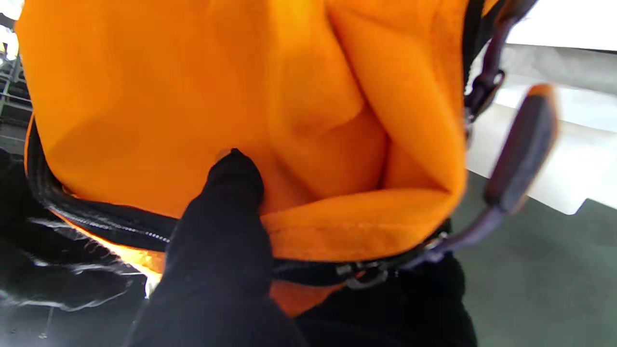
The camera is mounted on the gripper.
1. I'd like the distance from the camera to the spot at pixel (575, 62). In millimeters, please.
443
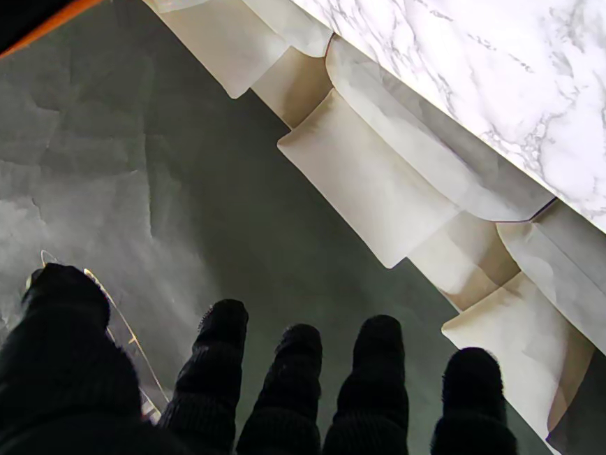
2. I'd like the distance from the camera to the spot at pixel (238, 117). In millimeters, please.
732
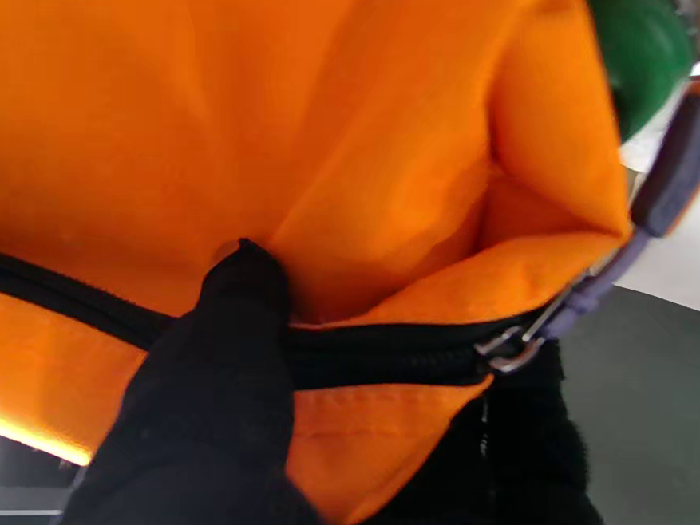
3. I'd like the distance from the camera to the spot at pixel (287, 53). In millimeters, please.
99
